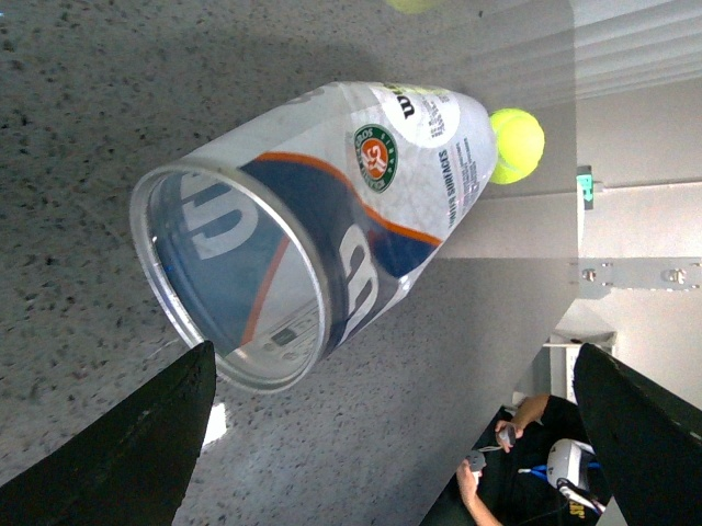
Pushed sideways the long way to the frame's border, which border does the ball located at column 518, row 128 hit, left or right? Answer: left
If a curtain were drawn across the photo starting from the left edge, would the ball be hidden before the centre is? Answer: no
